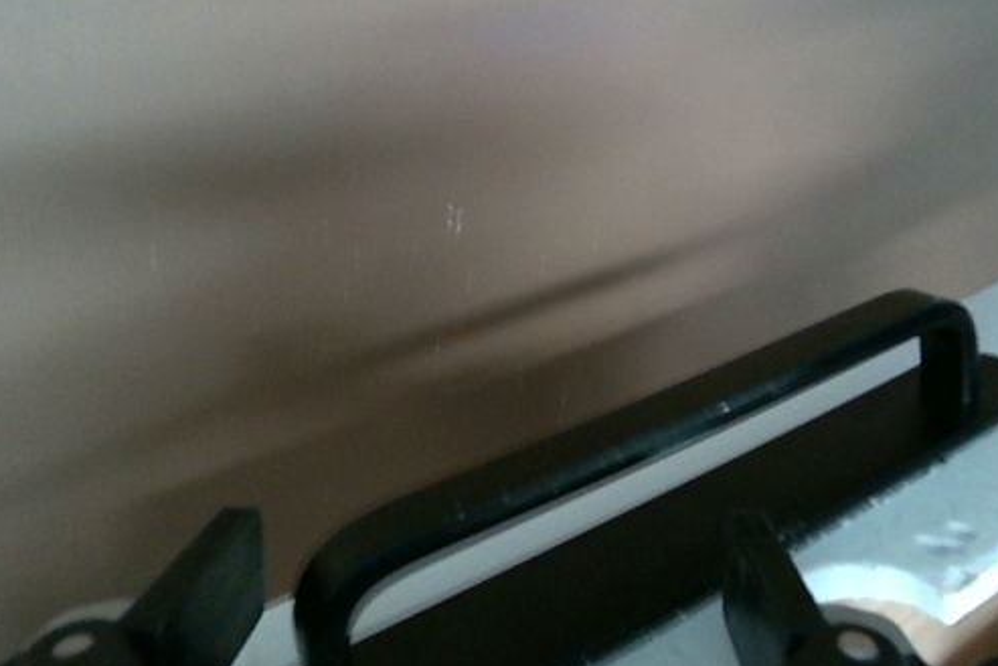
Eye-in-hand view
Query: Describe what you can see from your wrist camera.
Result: A long bar-shaped handle with rounded corners runs diagonally across the lower part of the view, with the tips of two gripper fingers near the bottom edge. Behind it is a smooth, brownish-grey surface with blurry darker streaks and a few small pale marks. A pale, light-coloured surface shows at the lower right.
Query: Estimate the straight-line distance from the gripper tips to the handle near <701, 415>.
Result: 2.1 inches.
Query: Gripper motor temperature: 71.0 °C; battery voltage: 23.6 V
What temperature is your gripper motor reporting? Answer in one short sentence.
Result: My gripper motor is reporting 71.0 °C.
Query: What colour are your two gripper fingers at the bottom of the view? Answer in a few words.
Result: Black.
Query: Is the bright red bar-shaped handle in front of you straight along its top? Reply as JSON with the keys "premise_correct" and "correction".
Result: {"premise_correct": false, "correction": "The bar-shaped handle is black, not bright red; its long top section is mostly straight, with rounded corners."}
